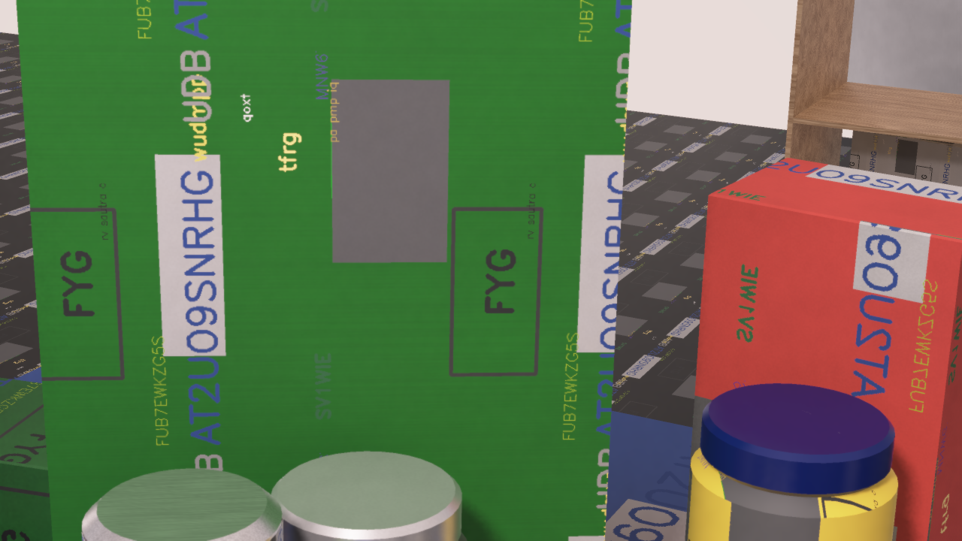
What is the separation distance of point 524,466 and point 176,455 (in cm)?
11.3

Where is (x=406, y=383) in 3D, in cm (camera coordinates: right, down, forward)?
(-2.4, 3.6, 52.0)

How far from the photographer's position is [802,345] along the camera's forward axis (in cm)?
60.4

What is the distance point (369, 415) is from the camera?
1.715 ft

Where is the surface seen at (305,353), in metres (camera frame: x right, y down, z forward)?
(-0.056, 0.026, 0.514)

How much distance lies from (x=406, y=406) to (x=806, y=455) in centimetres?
12.8

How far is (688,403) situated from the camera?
9.810 feet

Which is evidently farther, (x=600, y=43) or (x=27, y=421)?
(x=27, y=421)

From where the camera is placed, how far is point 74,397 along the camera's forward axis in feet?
1.683

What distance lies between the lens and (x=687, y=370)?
3146 millimetres

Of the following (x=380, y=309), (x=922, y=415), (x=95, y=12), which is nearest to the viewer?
(x=95, y=12)

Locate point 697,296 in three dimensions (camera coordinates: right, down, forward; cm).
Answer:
(47.4, 5.7, 356.7)

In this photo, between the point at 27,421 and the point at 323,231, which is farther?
the point at 27,421

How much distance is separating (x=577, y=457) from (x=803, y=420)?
7.8 centimetres

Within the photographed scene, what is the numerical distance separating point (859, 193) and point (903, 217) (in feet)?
0.107

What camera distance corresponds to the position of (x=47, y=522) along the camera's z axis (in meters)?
0.617

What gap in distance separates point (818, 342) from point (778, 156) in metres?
4.262

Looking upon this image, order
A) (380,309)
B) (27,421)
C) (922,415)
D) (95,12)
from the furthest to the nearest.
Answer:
(27,421), (922,415), (380,309), (95,12)

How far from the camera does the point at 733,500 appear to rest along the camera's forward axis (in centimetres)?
52.9

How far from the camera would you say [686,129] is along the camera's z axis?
508.4 centimetres

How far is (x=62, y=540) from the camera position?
52.8cm

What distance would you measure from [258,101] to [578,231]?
0.107 m
